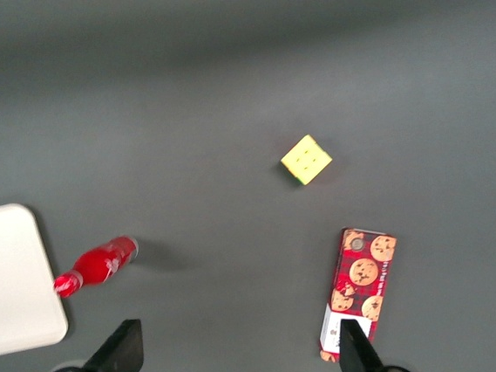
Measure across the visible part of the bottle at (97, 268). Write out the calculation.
Physical size ≈ 5.2 cm
Opposite edges: (85, 252), (105, 279)
Size in the image = √((105 - 85)² + (279 - 252)²) = 34 px
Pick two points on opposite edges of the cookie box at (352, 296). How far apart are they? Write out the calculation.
Physical size ≈ 8.9 cm
Opposite edges: (332, 292), (382, 302)
Size in the image = √((382 - 332)² + (302 - 292)²) = 51 px
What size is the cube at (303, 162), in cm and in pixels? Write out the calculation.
Physical size ≈ 6.0 cm
Opposite edges: (292, 174), (319, 147)
Size in the image = √((319 - 292)² + (174 - 147)²) = 38 px
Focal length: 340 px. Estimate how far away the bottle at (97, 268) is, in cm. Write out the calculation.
Depth = focal length × physical size / size in the image = 340 × 5.2 / 34 = 52.0 cm
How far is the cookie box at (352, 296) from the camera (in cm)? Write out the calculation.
Depth = focal length × physical size / size in the image = 340 × 8.9 / 51 = 59.3 cm
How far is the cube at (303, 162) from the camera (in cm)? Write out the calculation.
Depth = focal length × physical size / size in the image = 340 × 6.0 / 38 = 53.7 cm
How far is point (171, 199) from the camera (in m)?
0.60
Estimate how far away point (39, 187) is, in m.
0.60
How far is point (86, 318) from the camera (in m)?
0.63
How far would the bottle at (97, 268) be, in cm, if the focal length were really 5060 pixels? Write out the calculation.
Depth = focal length × physical size / size in the image = 5060 × 5.2 / 34 = 773.9 cm
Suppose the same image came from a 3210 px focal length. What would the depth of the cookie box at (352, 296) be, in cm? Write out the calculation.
Depth = focal length × physical size / size in the image = 3210 × 8.9 / 51 = 560.2 cm
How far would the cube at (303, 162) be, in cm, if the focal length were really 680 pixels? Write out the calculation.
Depth = focal length × physical size / size in the image = 680 × 6.0 / 38 = 107.4 cm
